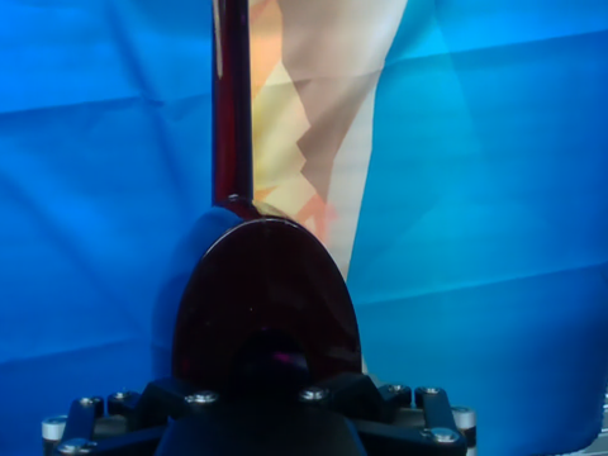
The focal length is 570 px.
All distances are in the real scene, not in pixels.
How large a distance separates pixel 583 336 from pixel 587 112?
0.796ft

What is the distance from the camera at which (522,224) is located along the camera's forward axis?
519 millimetres

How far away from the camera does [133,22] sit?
1.278 feet

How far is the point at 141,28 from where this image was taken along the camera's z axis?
39.2 cm

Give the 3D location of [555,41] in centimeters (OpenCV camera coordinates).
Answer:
(18.7, -13.9, 43.9)

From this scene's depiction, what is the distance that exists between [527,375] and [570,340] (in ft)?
0.19

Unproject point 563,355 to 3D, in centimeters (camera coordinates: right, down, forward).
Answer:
(26.4, 13.0, 60.6)

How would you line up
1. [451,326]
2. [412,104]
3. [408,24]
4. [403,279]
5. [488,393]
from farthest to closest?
[488,393] > [451,326] > [403,279] > [412,104] > [408,24]

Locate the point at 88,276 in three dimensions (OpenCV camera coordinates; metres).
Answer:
(-0.186, 0.042, 0.485)

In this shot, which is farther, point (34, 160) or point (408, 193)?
point (408, 193)

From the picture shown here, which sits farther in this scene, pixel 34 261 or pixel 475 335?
pixel 475 335

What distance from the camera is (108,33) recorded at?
1.285 ft

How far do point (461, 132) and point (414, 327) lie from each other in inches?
7.80

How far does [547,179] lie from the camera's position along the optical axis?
499mm

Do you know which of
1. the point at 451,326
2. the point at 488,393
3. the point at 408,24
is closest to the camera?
the point at 408,24

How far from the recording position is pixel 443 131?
464mm

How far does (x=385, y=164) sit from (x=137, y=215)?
0.21 m

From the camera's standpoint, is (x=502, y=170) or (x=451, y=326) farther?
(x=451, y=326)

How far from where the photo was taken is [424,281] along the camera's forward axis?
21.12 inches

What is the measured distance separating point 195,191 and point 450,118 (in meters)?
0.21

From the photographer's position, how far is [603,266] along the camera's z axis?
0.56 m

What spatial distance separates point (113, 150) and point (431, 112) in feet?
0.82

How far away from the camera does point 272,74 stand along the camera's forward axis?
419 millimetres
